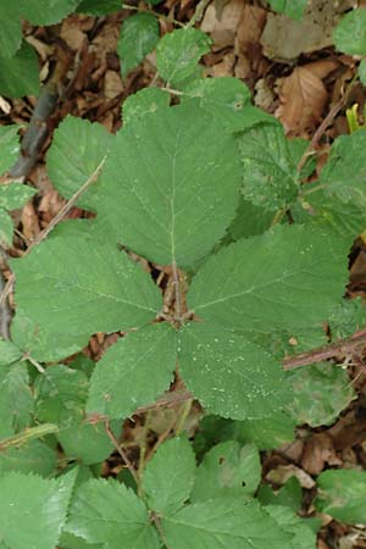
Q: Which sits in front relative to the camera, the spot at x=301, y=215 or the spot at x=273, y=278?
A: The spot at x=273, y=278.
Q: Tell me how far into the scene the small green leaflet at x=171, y=184 sits, measured from the camera.
A: 525 mm.
Q: Determine the distance from the small green leaflet at x=171, y=184 to the spot at x=214, y=323.
A: 76 mm.
Q: Depth of the spot at x=214, y=323 from the viewer?
A: 543 mm.
